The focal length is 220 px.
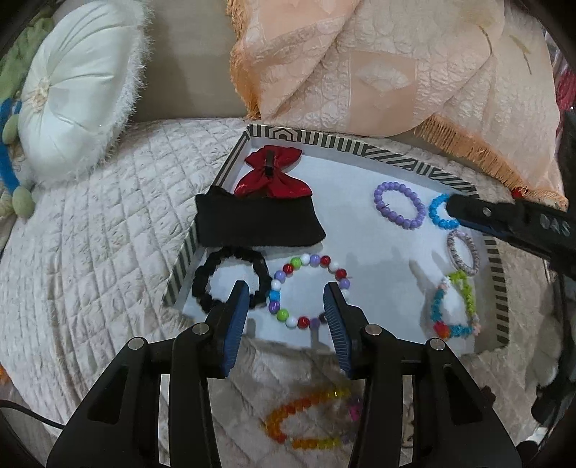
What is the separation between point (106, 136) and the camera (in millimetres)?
228

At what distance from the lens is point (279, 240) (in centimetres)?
18.6

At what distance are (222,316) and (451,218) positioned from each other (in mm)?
296

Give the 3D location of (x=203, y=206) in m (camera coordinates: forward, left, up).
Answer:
(0.171, 0.066, 0.024)

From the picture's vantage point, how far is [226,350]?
0.072m

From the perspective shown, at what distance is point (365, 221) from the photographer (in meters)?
0.225

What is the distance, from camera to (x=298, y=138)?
0.255 metres

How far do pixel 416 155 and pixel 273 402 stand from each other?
1.280ft

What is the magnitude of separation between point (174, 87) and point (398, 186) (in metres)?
0.421

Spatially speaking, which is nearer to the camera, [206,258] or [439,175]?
[206,258]

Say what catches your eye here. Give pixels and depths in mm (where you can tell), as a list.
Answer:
- multicoloured bead bracelet (308, 291)
- striped tray (364, 148): 246 mm
- quilted cover (94, 259)

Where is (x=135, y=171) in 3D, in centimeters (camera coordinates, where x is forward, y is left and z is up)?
(25.9, 21.8, 9.3)

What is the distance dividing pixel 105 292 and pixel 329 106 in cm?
37.8

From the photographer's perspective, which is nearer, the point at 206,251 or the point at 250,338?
the point at 250,338

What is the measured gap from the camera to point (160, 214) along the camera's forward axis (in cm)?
22.4

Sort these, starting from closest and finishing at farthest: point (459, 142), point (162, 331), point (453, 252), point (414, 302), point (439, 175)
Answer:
point (162, 331) → point (414, 302) → point (453, 252) → point (439, 175) → point (459, 142)

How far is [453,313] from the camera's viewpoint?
0.173 metres

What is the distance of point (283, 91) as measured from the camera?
27.5cm
